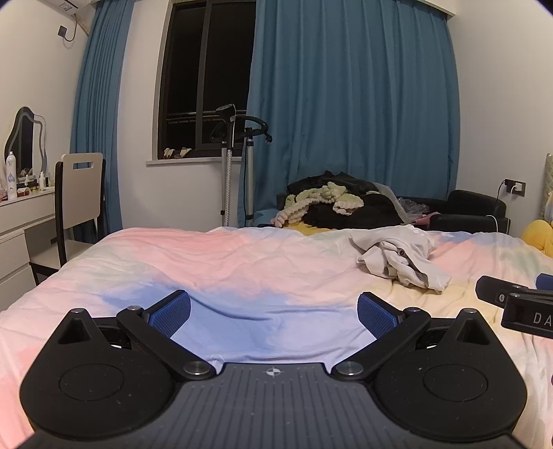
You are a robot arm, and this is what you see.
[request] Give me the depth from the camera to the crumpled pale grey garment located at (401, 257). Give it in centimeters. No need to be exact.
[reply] 48 centimeters
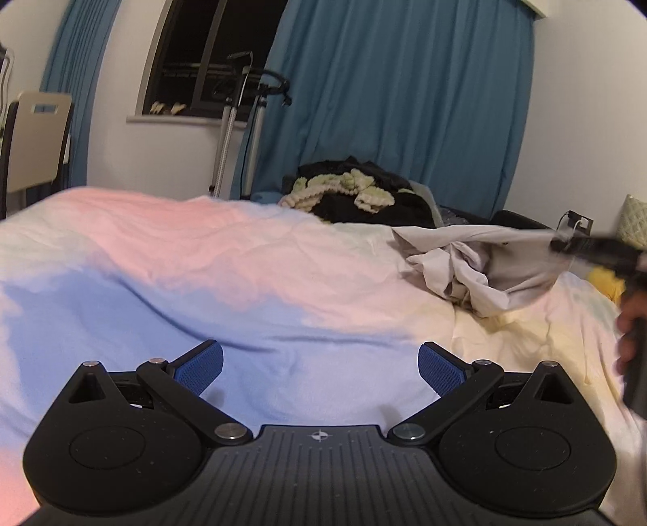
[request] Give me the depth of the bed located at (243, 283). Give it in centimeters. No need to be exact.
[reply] 30 centimeters
